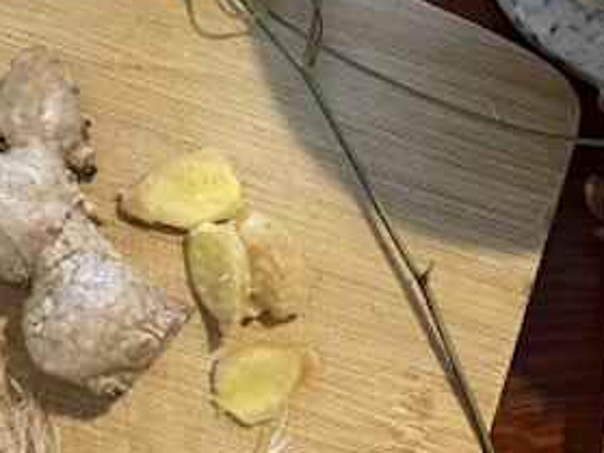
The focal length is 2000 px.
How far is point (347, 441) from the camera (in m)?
0.338
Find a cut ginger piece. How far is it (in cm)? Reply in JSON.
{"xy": [185, 191], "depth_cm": 34.0}
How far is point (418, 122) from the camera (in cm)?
34.6
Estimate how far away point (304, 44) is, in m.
0.347
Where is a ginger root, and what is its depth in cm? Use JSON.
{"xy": [55, 235], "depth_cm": 32.9}
